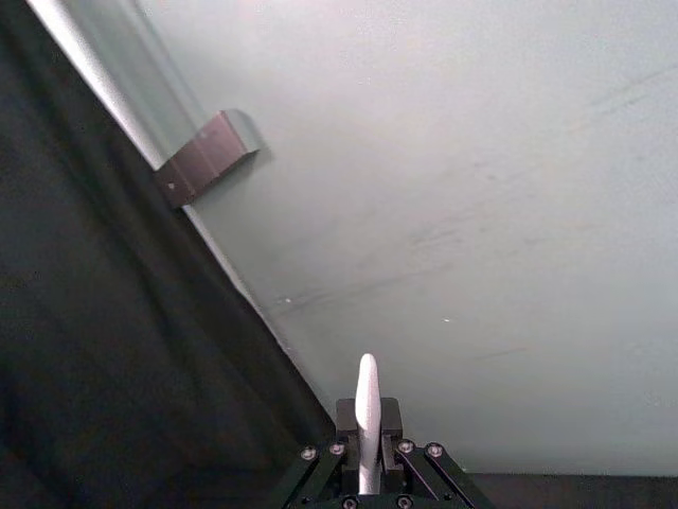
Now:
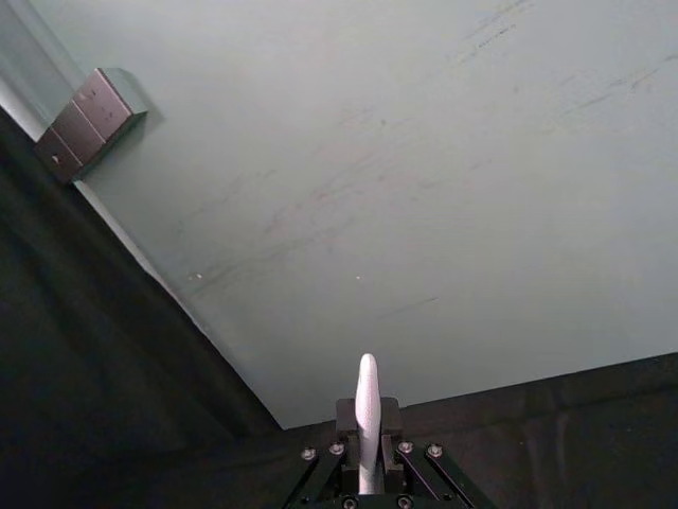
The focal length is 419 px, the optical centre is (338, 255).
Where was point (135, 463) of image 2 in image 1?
[225, 475]
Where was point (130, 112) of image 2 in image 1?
[245, 151]
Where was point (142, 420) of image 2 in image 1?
[226, 430]
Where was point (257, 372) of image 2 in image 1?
[333, 395]
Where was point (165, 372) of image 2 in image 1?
[249, 387]
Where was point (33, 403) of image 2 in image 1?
[138, 406]
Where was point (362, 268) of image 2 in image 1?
[452, 312]
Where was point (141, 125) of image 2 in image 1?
[251, 161]
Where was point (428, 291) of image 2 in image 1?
[519, 341]
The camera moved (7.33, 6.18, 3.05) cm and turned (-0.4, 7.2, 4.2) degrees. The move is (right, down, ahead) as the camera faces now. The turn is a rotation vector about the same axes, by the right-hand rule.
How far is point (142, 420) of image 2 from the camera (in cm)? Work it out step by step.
In image 1: (226, 430)
Lens distortion: small
Corrected for the turn = (226, 430) rotated by (0.4, -7.2, -4.2) degrees = (182, 444)
Parallax in x = 182 - 142 = 40 px
Pixels from centre = 182 - 338 = -156 px
Depth = (focal length · move right - pixels from centre · move ahead) / parallax = (419 · 7.33 - (-156) · 3.05) / 40 = (3071.27 - (-475.8)) / 40 = 3547.07 / 40 = 88.7 cm
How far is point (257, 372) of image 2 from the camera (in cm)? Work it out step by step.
In image 1: (333, 395)
Lens distortion: small
Corrected for the turn = (333, 395) rotated by (0.4, -7.2, -4.2) degrees = (290, 395)
Parallax in x = 290 - 257 = 33 px
Pixels from centre = 290 - 338 = -48 px
Depth = (focal length · move right - pixels from centre · move ahead) / parallax = (419 · 7.33 - (-48) · 3.05) / 33 = (3071.27 - (-146.4)) / 33 = 3217.67 / 33 = 97.5 cm
